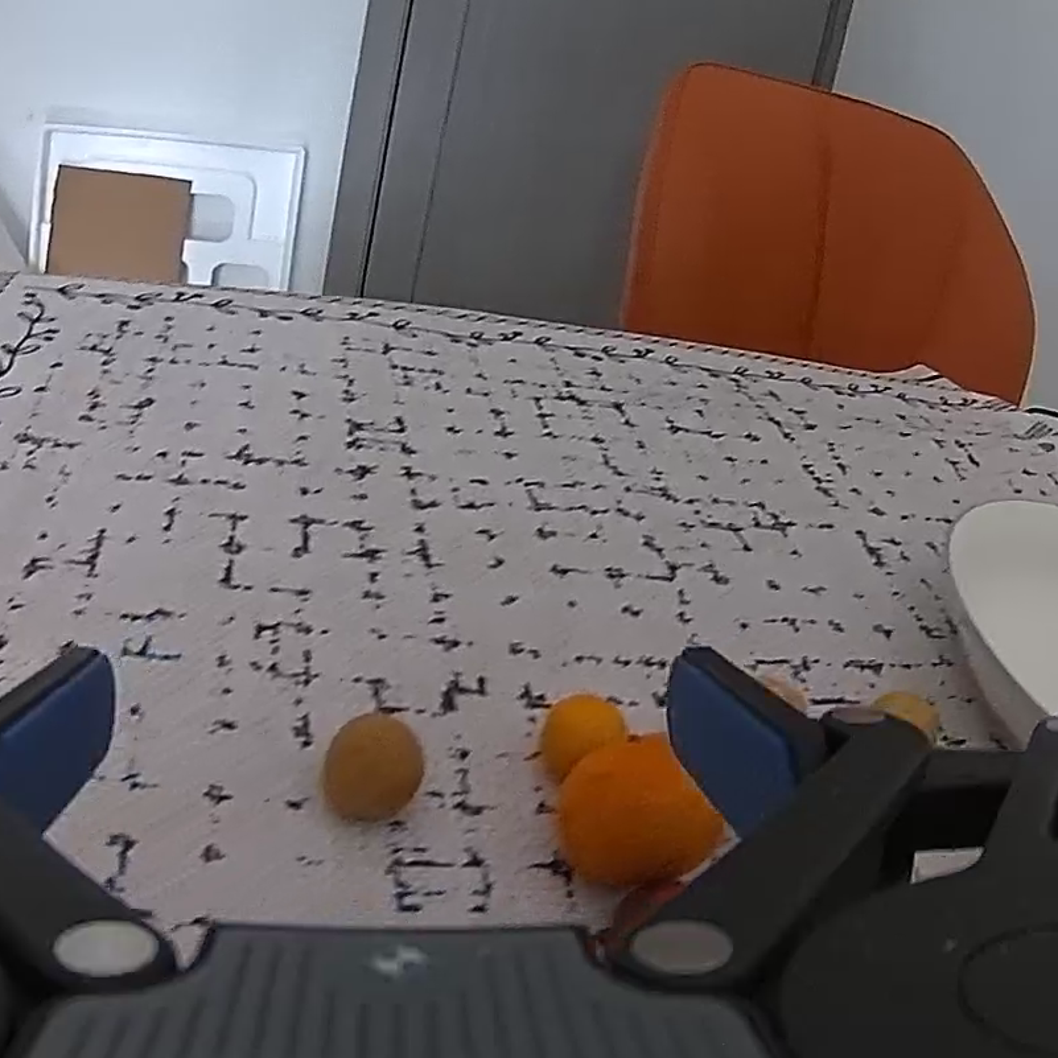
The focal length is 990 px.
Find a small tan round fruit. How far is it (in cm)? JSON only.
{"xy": [373, 758], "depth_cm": 23.2}
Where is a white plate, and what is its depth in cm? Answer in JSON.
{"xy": [1048, 585], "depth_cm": 35.7}
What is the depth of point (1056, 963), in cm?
4.9
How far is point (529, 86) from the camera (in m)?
1.644
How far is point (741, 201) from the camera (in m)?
0.771
